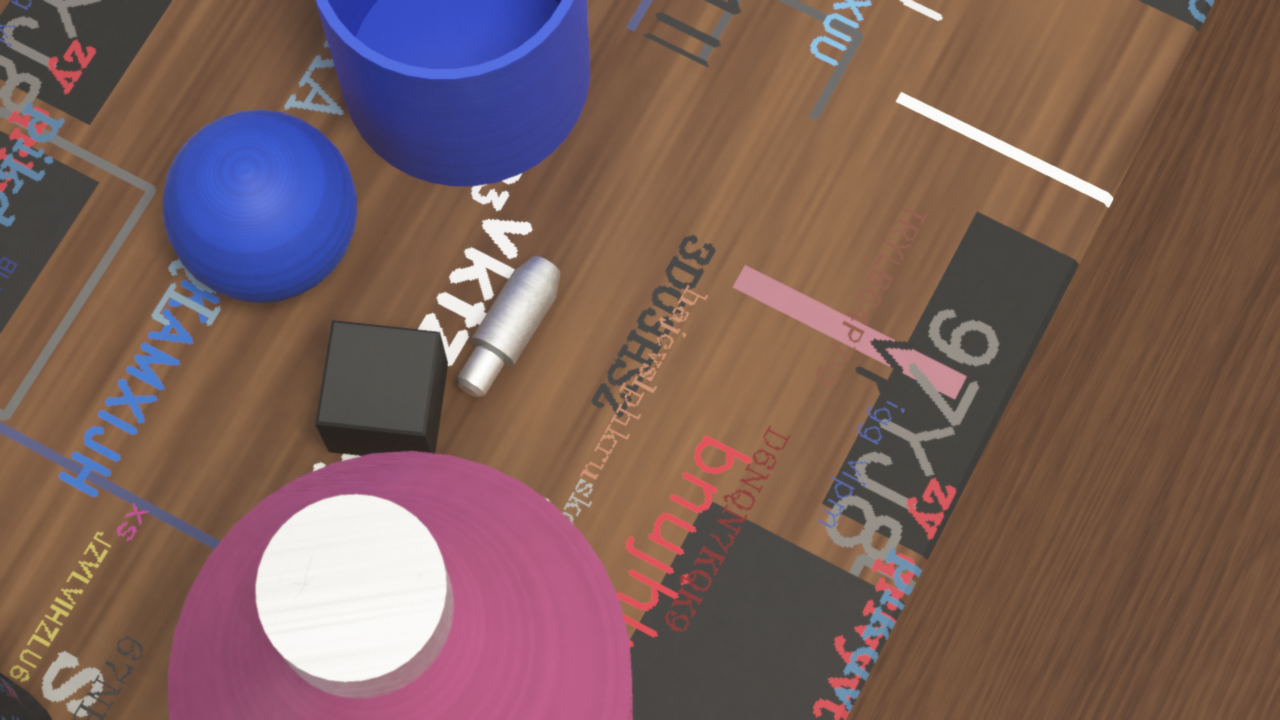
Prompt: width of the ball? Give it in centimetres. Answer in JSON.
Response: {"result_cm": 5.5}

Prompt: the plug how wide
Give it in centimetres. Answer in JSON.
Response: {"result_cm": 1.5}

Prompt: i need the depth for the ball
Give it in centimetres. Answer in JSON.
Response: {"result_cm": 66.6}

